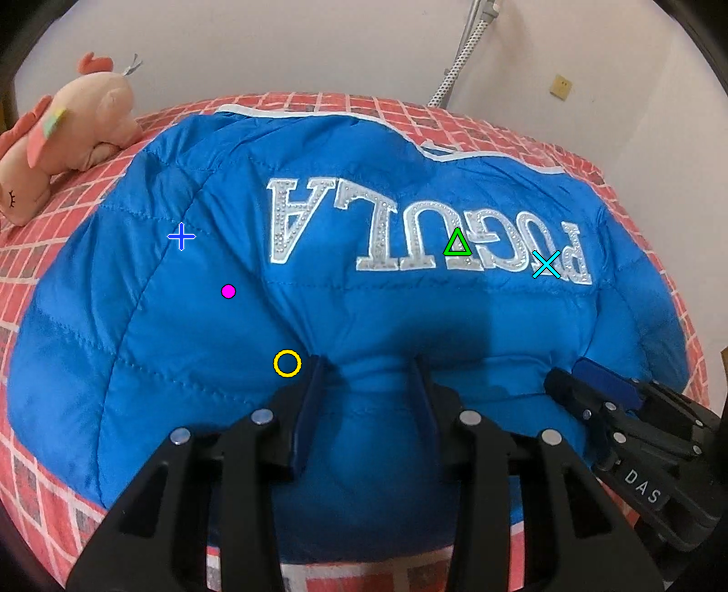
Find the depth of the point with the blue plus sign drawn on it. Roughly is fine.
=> 5 inches
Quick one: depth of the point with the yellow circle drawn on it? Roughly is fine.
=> 4 inches
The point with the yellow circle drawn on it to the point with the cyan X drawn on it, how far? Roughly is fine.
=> 6 inches
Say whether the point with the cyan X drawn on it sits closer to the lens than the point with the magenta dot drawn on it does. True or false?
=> false
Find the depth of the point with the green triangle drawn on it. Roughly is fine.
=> 5 inches
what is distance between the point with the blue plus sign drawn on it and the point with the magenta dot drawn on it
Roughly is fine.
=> 2 inches
